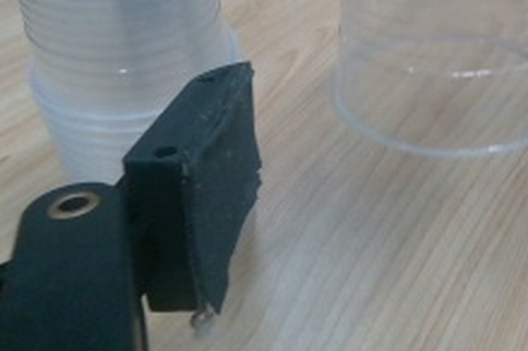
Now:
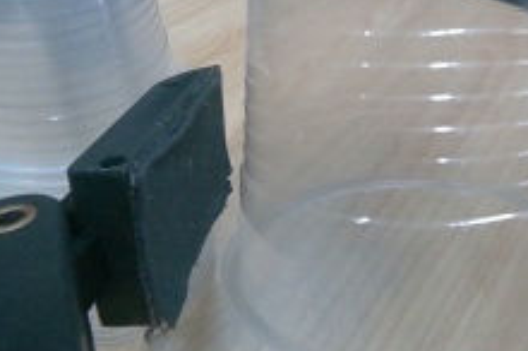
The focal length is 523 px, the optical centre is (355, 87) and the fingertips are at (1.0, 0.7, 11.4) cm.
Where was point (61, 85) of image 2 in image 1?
[129, 41]
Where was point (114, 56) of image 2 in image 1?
[176, 16]
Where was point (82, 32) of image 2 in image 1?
out of view
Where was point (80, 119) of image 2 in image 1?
[145, 72]
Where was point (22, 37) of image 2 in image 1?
out of view
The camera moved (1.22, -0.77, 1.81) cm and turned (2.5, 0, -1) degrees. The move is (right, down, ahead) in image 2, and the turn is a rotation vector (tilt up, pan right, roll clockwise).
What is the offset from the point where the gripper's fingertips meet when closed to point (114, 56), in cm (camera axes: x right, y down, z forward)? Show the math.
Match in image 1: (176, 16)
Lens distortion: small
With the camera's turn undone = (176, 16) rotated by (-2.5, 0, 1) degrees = (178, 36)
Parallax in x = 178 - 114 = 64 px
Pixels from centre = 178 - 355 = -177 px
Depth = (focal length * move right - pixels from centre * move ahead) / parallax = (523 * 1.22 - (-177) * 1.81) / 64 = (638.06 - (-320.37)) / 64 = 958.43 / 64 = 15.0 cm
Right of the camera = (x - centre x) * depth / focal length = (114 - 355) * 15.0 / 523 = -6.9 cm
Down from the camera = (y - centre y) * depth / focal length = (56 - 87) * 15.0 / 523 = -0.9 cm
Offset = (right, down, depth) - fingertips = (-6.9, -0.9, 15.0) - (1.0, 0.7, 11.4) = (-7.9, -1.6, 3.6) cm
Between the fingers? no
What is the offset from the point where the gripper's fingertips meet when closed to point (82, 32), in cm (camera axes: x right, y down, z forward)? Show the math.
Match in image 1: out of view, so can't triangulate
Depth: about 13.5 cm
Right of the camera = (x - centre x) * depth / focal length = (82 - 355) * 13.5 / 523 = -7.0 cm
Down from the camera = (y - centre y) * depth / focal length = (32 - 87) * 13.5 / 523 = -1.4 cm
Offset = (right, down, depth) - fingertips = (-7.0, -1.4, 13.5) - (1.0, 0.7, 11.4) = (-8.0, -2.1, 2.1) cm
Between the fingers? no
